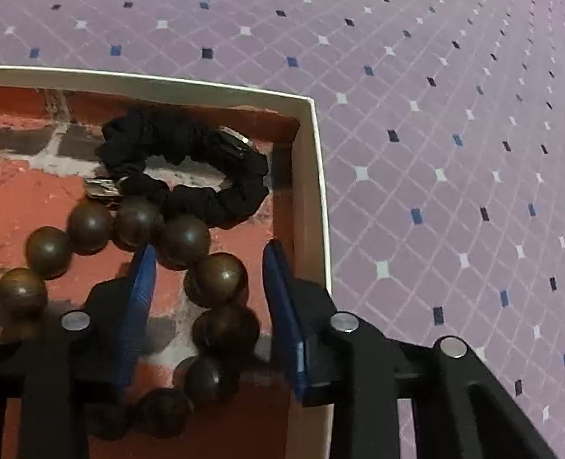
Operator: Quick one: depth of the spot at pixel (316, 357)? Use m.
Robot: 0.07 m or so.
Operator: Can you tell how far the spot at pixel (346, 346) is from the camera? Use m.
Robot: Estimated at 0.08 m.
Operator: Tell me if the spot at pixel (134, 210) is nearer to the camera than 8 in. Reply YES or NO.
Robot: YES
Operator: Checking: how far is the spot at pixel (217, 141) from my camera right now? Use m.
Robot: Maybe 0.15 m.
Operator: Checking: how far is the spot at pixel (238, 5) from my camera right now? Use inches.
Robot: I'd estimate 9 in.
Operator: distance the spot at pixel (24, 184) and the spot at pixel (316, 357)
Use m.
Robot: Roughly 0.14 m.
